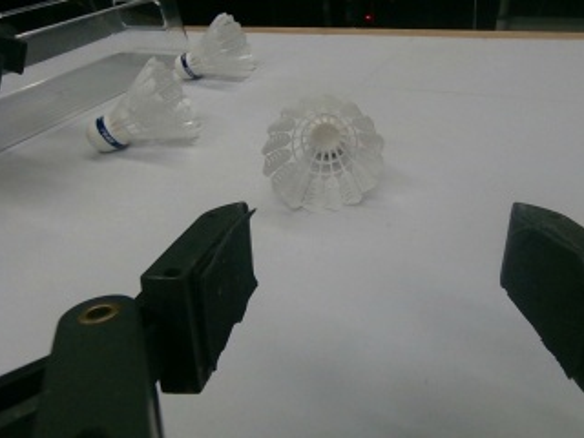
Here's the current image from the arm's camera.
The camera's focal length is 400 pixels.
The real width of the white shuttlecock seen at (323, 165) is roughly 6.1 cm.
